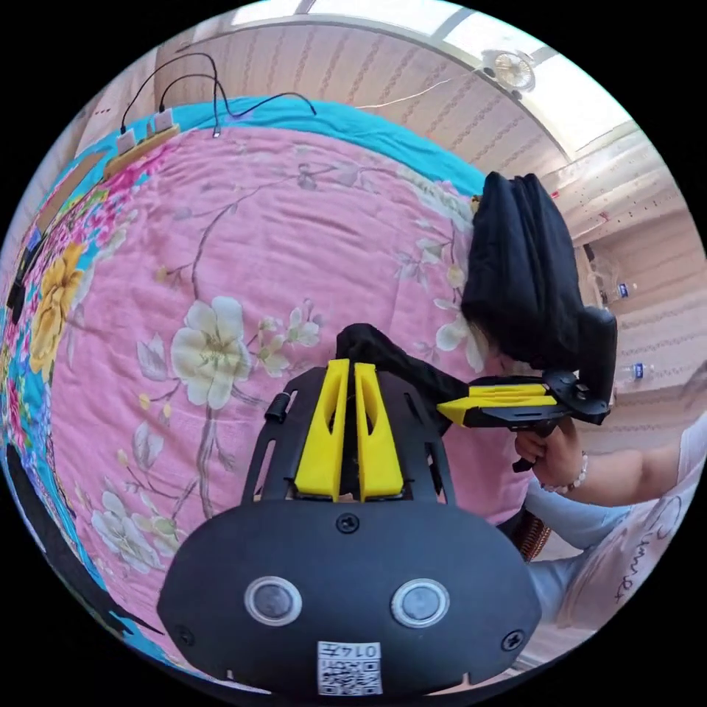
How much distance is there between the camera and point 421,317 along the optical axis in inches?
10.54

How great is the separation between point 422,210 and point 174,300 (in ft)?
1.276

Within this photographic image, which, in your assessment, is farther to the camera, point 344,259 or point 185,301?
point 344,259

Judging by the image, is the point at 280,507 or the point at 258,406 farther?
the point at 258,406

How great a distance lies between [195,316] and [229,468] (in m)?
0.157

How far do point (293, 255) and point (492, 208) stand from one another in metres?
0.345

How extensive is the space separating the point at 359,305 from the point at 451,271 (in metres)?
0.174

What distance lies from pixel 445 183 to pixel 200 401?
0.592 metres

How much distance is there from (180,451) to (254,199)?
31.2 cm

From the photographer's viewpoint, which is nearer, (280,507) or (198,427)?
(280,507)

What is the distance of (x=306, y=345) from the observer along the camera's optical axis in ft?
0.703

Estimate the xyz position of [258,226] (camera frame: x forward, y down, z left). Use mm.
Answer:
(205, -163, 120)

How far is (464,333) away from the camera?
0.282 m

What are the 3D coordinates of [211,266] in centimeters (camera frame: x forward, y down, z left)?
(18.0, -10.2, 15.8)

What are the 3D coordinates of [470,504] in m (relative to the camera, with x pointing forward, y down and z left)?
(0.246, 0.222, -0.176)

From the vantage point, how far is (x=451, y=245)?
0.299m

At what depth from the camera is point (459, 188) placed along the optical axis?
1.156 feet

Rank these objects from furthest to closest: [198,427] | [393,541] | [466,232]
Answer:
[466,232], [198,427], [393,541]

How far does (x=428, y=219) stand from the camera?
295mm

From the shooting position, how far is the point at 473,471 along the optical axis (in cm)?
25.3

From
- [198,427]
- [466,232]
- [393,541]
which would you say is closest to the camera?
[393,541]

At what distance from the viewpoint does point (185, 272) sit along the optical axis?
6.63 inches

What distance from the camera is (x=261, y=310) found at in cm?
19.9
